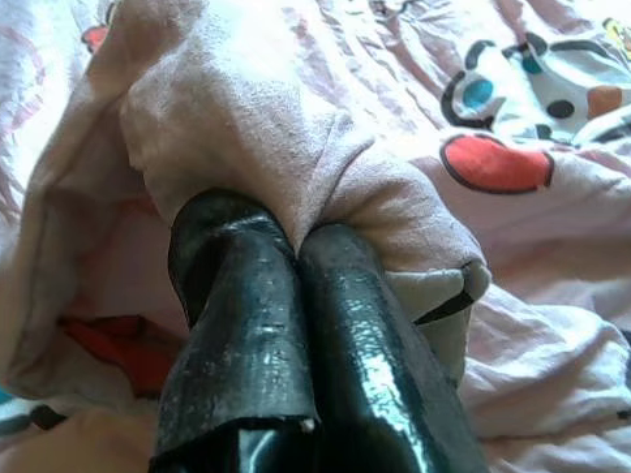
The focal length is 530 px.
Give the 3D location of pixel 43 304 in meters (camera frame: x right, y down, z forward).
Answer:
(-0.080, 0.020, 0.148)

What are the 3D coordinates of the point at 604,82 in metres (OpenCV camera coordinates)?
(0.234, -0.126, 0.435)

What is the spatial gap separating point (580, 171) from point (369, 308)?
0.999 ft

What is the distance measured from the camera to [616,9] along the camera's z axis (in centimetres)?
53.3

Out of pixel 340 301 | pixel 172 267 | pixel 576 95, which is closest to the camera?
pixel 340 301

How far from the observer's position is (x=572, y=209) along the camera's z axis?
0.32 metres

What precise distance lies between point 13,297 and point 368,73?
1.297 ft

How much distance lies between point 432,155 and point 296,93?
0.750ft

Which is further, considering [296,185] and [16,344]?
[16,344]

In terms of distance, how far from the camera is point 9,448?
24.6 centimetres

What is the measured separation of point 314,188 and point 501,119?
1.196 ft

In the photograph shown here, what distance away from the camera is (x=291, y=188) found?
0.09 m

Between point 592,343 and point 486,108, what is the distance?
222 millimetres

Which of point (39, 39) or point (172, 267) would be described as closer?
point (172, 267)

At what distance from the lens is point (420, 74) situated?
47.5 centimetres

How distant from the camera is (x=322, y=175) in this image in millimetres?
92

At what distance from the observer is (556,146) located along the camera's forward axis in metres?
0.35

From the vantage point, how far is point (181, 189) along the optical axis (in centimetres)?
10.3

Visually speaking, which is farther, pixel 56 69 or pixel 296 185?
pixel 56 69

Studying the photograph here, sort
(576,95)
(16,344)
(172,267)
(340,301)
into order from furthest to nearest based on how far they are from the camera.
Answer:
(576,95), (16,344), (172,267), (340,301)

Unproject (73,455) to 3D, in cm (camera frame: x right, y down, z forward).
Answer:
(-11.9, 10.8, 25.0)

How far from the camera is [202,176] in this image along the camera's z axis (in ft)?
0.33

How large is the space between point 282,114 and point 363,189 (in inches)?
0.82
